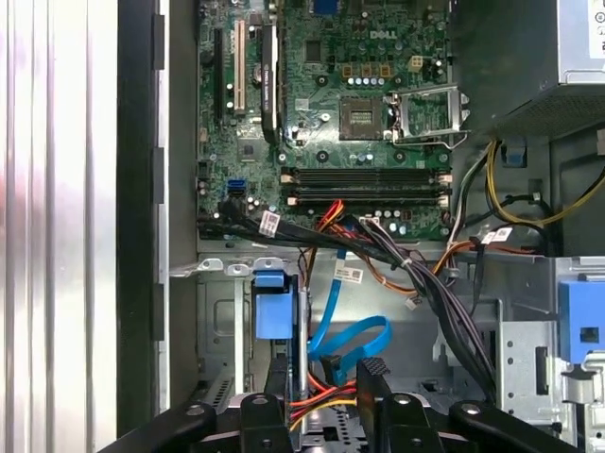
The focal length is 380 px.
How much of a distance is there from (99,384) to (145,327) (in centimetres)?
23.3

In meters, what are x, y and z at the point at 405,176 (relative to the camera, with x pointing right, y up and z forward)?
(0.100, 0.051, 0.357)

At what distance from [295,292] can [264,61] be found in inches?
7.30

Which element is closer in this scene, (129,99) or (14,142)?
(129,99)

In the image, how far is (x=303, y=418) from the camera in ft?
0.745

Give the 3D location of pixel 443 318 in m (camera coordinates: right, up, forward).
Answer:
(0.103, -0.063, 0.269)

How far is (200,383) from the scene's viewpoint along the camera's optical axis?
363mm

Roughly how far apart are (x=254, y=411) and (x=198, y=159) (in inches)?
11.56

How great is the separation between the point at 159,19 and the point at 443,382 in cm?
38.8

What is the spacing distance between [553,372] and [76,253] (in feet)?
1.351

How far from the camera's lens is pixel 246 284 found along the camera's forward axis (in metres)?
0.229

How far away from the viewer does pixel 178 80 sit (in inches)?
11.34

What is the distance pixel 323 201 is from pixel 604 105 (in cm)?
22.2

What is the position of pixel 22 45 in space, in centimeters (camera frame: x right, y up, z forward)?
(-28.3, 18.9, 37.8)

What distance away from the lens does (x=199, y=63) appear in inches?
14.37

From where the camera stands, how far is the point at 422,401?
117 millimetres

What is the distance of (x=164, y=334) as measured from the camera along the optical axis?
8.22 inches

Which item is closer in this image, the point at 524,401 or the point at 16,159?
the point at 524,401

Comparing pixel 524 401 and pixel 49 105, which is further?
pixel 49 105

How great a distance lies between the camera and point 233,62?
1.181ft

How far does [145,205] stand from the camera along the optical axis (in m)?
0.203
